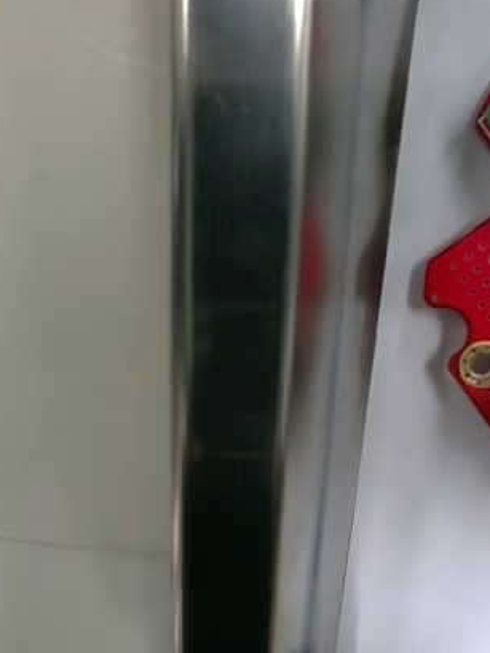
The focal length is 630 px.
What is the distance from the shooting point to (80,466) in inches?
3.86

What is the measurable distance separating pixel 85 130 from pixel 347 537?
0.069m

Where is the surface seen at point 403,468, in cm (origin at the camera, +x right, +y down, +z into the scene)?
(2.4, 2.1, 9.3)

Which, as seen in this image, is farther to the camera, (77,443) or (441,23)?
(77,443)

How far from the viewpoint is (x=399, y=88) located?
78 mm

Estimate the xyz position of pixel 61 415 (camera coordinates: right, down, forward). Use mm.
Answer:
(-28, 14, 96)

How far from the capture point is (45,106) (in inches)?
3.31

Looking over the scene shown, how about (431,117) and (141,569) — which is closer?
(431,117)

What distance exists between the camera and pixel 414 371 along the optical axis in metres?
0.088

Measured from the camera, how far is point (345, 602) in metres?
0.099

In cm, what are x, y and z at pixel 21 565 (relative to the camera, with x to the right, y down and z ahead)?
(-3.9, 4.1, 10.5)

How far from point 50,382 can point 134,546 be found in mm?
31

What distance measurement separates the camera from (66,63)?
83mm

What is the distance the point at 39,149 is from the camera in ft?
0.281

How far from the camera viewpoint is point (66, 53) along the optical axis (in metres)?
0.082

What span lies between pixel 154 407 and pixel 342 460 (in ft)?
0.094

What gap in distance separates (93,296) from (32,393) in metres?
0.019

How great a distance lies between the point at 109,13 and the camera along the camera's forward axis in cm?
8.1

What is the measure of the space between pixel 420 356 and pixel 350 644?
0.052 metres

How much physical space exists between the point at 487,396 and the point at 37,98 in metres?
0.070

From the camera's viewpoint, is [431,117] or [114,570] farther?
[114,570]
